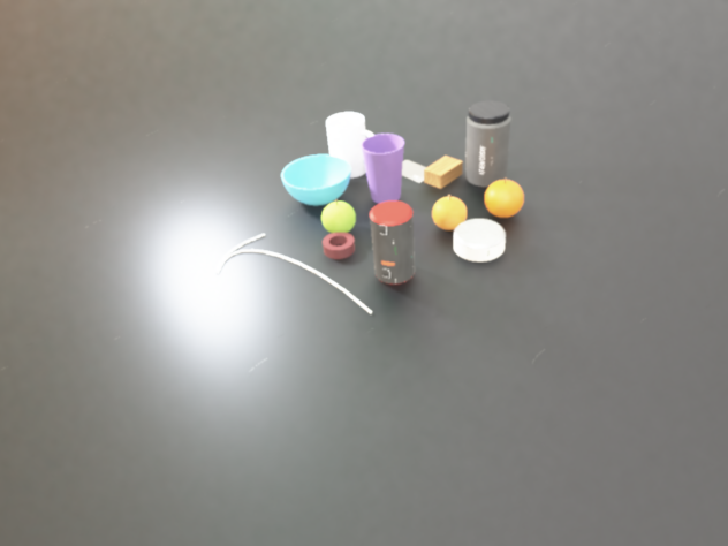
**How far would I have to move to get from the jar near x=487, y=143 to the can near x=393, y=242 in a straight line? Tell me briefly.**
Roughly 33.3 cm.

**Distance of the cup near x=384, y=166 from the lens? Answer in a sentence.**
It's roughly 117.9 cm from the lens.

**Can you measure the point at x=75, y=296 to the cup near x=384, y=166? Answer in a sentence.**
My estimate is 57.9 cm.

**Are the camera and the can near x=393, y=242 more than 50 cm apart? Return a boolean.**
true

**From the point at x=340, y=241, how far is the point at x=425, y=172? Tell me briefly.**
About 25.3 cm apart.

